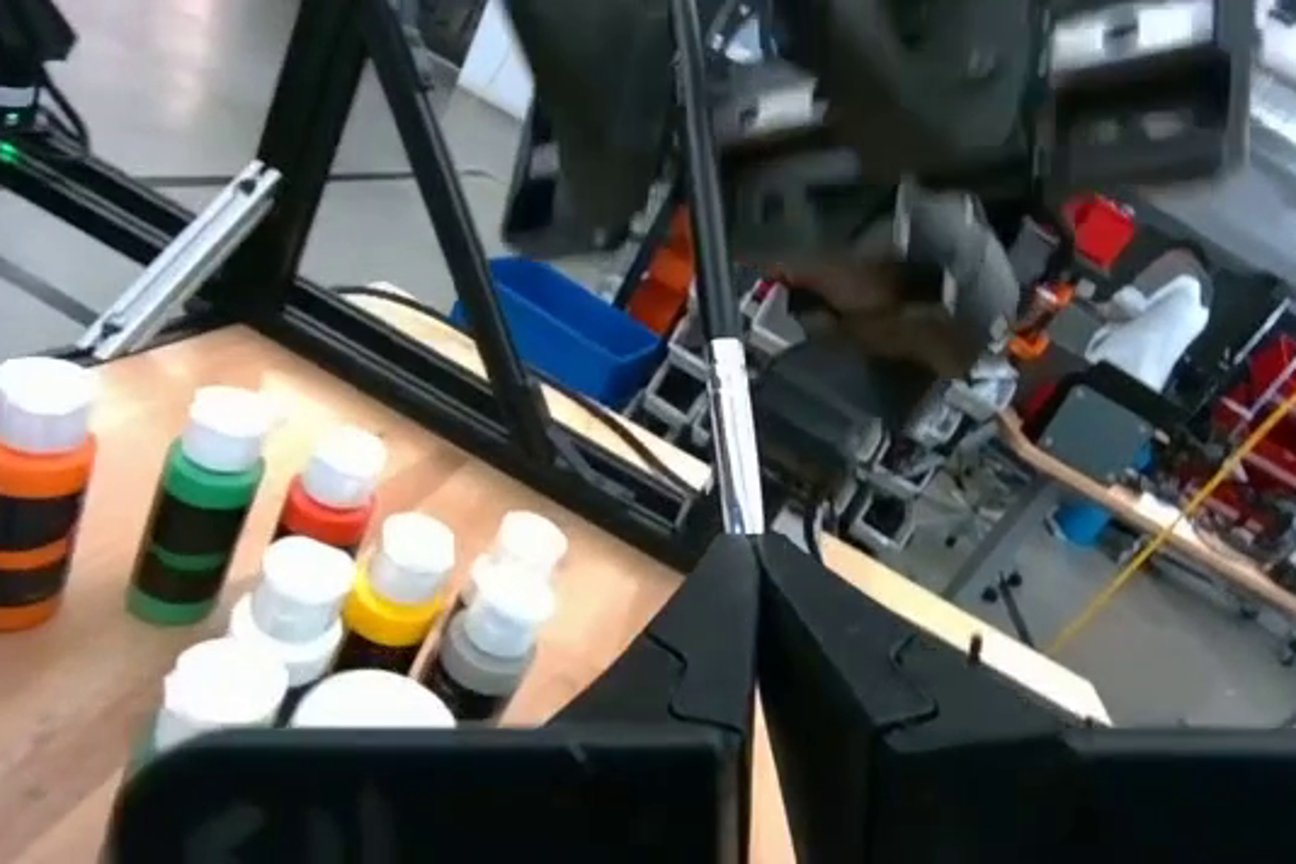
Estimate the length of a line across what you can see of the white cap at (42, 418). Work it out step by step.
True size: about 3.2 cm
Edge pixels: (40, 453), (47, 356)
Size in the image = sqrt((47 - 40)^2 + (453 - 356)^2) = 97 px
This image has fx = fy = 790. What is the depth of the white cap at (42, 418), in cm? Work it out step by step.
Distance = focal length * true size / size in the image = 790 * 3.2 / 97 = 26.1 cm
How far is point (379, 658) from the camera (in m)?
0.278
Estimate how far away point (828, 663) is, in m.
0.069
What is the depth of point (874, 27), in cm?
13.9
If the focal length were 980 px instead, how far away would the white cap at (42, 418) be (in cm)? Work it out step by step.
Distance = focal length * true size / size in the image = 980 * 3.2 / 97 = 32.3 cm
